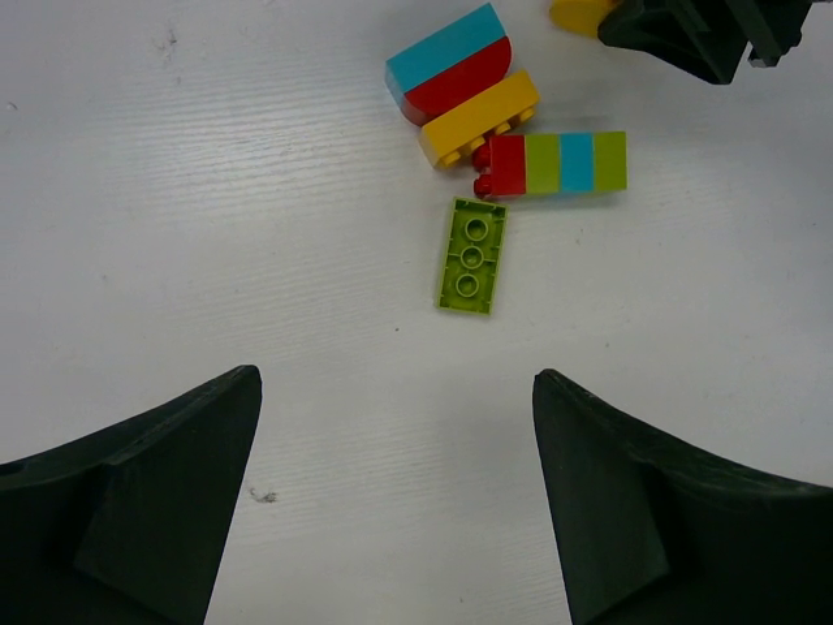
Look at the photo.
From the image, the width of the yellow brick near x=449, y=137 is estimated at 2.0cm.
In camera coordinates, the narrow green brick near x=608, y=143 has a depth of 27.4cm.
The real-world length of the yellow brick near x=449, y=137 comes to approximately 6.6cm.
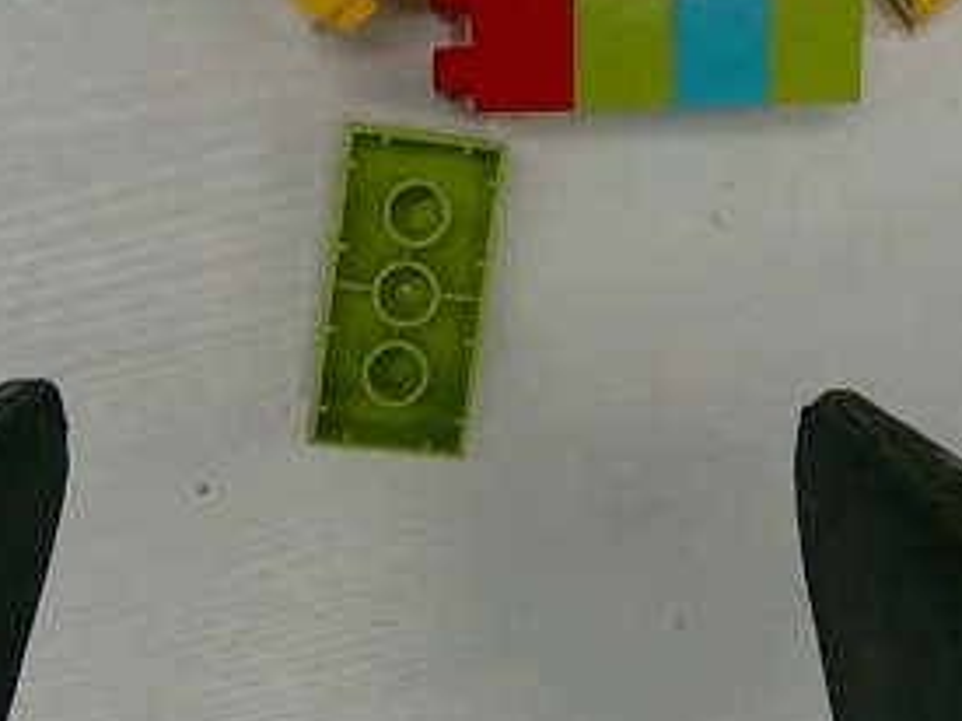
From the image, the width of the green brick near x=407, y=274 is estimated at 3.1cm.
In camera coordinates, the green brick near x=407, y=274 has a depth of 27.1cm.
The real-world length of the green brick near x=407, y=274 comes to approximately 6.2cm.
